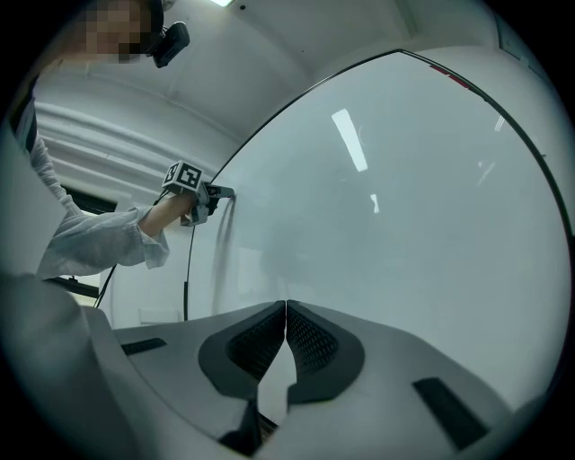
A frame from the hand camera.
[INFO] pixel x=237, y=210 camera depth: 0.385 m
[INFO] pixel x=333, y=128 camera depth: 0.222 m
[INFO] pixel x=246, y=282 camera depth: 0.281 m
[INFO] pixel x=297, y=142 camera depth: 0.281 m
